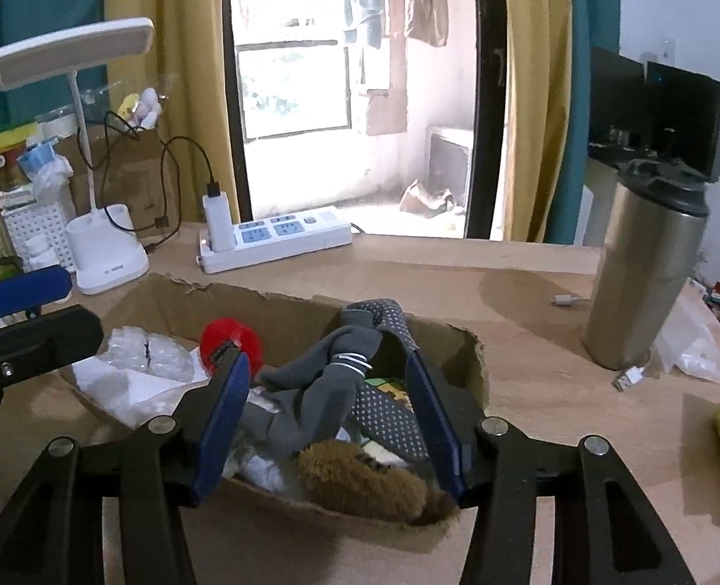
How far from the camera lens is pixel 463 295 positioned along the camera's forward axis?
367 mm

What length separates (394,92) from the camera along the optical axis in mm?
2189

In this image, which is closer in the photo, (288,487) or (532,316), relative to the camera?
(288,487)

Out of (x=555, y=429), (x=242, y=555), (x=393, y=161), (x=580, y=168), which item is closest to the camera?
(x=242, y=555)

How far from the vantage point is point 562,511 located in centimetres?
6.4

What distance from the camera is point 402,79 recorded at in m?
2.142

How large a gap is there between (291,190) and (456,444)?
94.44 inches

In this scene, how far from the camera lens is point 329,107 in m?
2.174

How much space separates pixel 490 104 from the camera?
101.2 cm

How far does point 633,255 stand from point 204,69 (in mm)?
596

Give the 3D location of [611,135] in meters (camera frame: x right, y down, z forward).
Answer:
(1.070, -0.613, 1.138)

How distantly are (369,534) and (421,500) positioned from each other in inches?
1.25

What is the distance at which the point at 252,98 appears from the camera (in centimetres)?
196.8

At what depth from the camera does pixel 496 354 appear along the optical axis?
0.294m

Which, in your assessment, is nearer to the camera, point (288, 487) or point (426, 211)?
point (288, 487)

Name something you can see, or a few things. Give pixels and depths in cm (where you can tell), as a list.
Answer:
- red plush ball (229, 329): 25.0 cm
- steel tumbler (643, 275)
- open cardboard box (473, 375): 20.6 cm
- white power strip (273, 234): 42.5 cm
- brown plush (362, 481): 14.0 cm
- desk lamp (97, 240): 36.7 cm

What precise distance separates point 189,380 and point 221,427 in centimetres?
16.4

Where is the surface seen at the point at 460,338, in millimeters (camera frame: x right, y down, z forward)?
(63, 29, 221)
